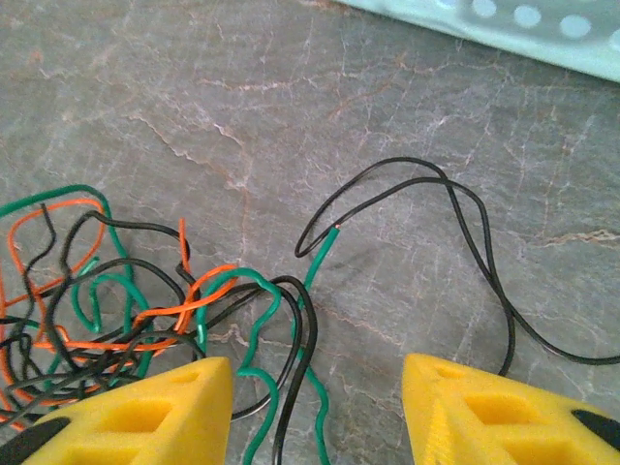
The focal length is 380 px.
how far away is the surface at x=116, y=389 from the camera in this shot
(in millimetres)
Estimated at 75 millimetres.
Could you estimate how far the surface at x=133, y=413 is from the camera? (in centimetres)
It's 7.2 centimetres away.
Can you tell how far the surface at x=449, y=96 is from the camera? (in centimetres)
Approximately 15.1 centimetres.
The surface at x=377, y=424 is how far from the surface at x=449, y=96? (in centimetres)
I'd say 12.6 centimetres.
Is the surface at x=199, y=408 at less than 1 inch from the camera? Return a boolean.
False
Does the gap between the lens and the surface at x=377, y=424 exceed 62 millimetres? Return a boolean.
True
